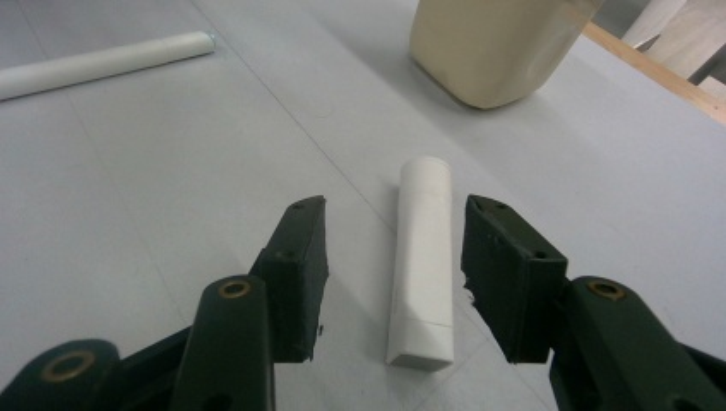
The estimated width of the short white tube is 0.9 inches.
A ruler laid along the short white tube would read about 3.5 inches.
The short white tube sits 5.6 inches from the camera.
